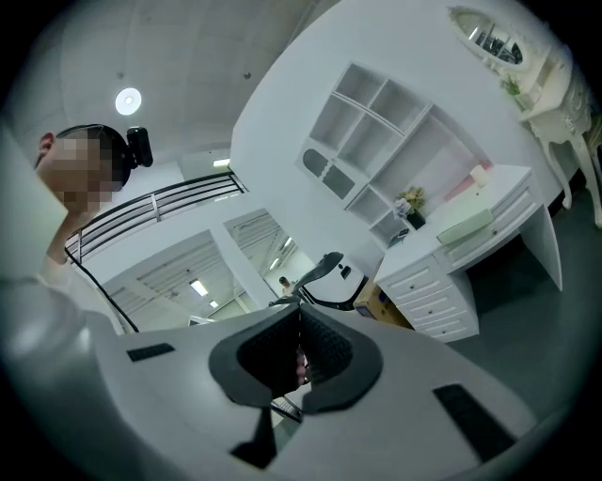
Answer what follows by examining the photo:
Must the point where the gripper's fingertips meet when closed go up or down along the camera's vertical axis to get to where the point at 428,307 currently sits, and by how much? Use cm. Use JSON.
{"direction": "down", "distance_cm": 36.5}

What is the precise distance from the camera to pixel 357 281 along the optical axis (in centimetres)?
124.5

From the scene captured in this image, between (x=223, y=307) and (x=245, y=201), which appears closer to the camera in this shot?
(x=245, y=201)

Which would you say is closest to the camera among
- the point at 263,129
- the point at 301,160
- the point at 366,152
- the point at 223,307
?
the point at 366,152

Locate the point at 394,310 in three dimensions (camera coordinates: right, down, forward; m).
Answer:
(0.686, 0.549, 0.885)

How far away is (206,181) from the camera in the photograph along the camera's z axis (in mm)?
2483

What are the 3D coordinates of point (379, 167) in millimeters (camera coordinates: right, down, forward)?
(517, -465, 835)

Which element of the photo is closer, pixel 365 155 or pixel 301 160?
pixel 365 155

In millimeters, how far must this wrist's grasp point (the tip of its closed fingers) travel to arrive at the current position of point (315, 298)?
1277

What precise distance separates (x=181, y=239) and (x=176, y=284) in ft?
5.783

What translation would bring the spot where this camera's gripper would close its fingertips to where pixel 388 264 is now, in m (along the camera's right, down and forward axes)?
(0.575, 0.128, 0.740)

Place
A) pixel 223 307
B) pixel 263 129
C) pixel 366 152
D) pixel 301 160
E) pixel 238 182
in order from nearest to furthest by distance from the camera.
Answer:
pixel 366 152 < pixel 301 160 < pixel 263 129 < pixel 238 182 < pixel 223 307

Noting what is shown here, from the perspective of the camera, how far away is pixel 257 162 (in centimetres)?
200.3

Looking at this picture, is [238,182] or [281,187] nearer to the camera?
[281,187]

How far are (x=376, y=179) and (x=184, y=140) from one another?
449.3cm

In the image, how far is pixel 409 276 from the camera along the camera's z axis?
65.7 centimetres

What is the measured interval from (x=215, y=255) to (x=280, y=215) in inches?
71.06

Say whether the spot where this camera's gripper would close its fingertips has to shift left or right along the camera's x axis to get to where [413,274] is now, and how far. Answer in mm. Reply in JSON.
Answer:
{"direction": "right", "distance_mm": 600}

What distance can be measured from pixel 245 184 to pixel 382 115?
7.805 ft

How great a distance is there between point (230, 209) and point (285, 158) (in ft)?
3.760

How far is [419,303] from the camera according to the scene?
659mm

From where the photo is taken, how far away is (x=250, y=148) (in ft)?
6.470

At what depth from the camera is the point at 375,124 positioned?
872 millimetres

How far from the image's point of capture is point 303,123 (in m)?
1.259

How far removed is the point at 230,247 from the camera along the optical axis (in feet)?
5.763

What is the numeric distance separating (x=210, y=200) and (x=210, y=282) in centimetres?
233.7

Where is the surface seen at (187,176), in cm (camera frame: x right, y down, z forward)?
(-282.3, -149.9, 279.6)
